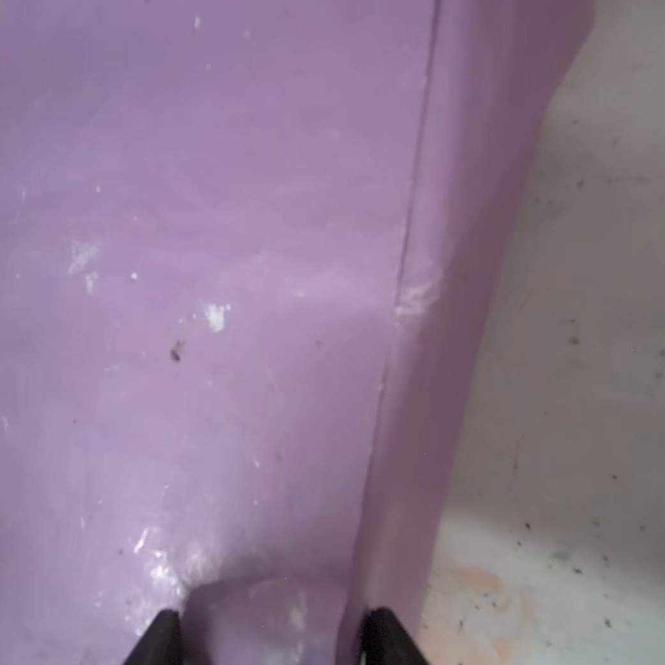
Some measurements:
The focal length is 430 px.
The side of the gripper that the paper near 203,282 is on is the left.
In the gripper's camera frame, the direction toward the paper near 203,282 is up.
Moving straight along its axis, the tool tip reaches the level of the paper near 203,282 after 0.028 m.
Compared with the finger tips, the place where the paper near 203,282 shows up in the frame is higher.
